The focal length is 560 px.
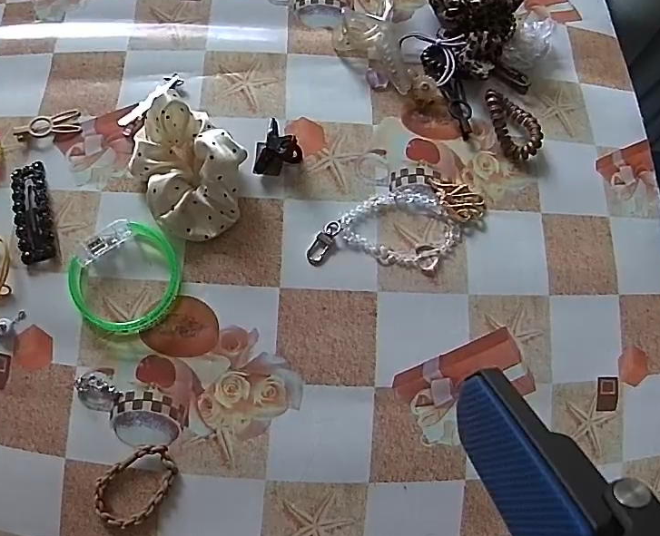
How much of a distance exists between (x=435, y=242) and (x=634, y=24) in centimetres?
35.6

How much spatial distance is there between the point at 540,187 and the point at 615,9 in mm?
260

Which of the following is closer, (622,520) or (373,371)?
(622,520)

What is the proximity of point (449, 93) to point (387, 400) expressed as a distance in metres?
0.24

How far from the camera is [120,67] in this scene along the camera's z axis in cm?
41.0

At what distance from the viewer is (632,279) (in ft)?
1.34

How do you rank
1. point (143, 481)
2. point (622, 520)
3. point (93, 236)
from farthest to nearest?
point (93, 236) → point (143, 481) → point (622, 520)

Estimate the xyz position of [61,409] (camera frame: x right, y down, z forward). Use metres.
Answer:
(-0.176, 0.099, 0.337)

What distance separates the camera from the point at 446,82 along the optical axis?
42.4 cm

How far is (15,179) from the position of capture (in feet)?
1.22

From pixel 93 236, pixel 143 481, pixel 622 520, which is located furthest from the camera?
pixel 93 236

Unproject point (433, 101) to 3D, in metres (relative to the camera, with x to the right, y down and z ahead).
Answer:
(0.085, -0.130, 0.426)

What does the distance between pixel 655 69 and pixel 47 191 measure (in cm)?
64.9

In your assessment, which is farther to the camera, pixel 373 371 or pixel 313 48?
pixel 313 48

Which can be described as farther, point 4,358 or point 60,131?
point 60,131

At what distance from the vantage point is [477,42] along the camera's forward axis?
1.364 feet

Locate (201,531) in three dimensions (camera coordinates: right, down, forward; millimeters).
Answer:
(-76, 173, 328)

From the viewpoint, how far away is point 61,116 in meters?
0.39

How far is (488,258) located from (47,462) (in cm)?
34.0

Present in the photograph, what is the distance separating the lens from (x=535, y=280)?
40.0 cm

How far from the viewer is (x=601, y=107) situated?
451 millimetres

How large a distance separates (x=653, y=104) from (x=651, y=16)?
0.515 ft

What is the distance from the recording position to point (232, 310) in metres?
0.37
